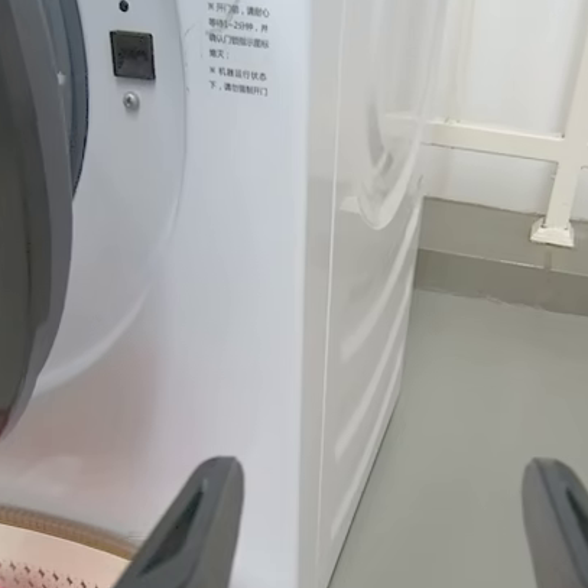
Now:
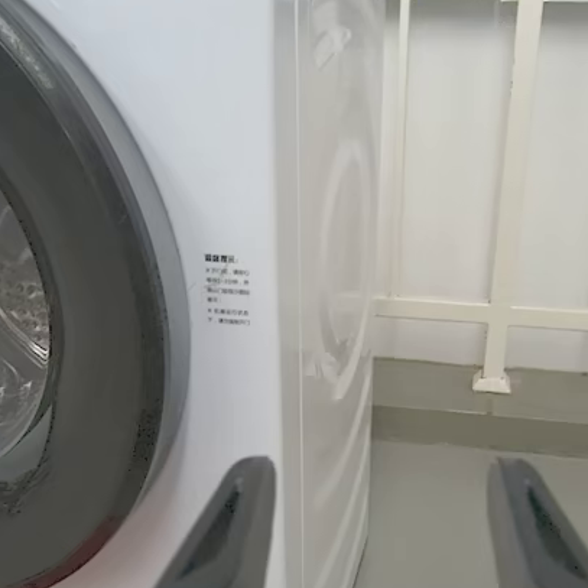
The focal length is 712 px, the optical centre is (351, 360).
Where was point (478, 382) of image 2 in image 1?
[538, 232]
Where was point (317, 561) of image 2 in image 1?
[341, 420]
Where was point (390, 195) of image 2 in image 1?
out of view
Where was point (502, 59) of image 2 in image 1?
out of view
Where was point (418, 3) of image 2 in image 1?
out of view
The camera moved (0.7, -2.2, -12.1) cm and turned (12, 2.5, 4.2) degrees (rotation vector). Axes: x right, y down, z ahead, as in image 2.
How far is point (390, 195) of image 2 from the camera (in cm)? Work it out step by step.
In image 1: out of view, so can't triangulate
Estimated depth: about 128.8 cm
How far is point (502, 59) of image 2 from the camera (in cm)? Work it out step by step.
In image 1: out of view, so can't triangulate
Estimated depth: about 119.3 cm
